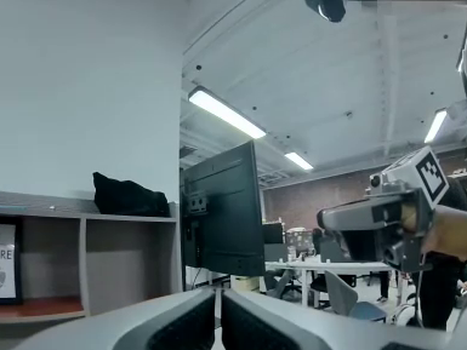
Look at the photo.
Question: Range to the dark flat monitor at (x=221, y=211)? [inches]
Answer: Depth: 40.9 inches.

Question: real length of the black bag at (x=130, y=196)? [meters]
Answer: around 0.204 meters

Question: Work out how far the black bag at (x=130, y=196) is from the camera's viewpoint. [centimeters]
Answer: The camera is 47.8 centimeters from the black bag at (x=130, y=196).

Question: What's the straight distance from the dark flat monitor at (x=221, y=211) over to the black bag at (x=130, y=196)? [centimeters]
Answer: Straight line: 62.5 centimeters.

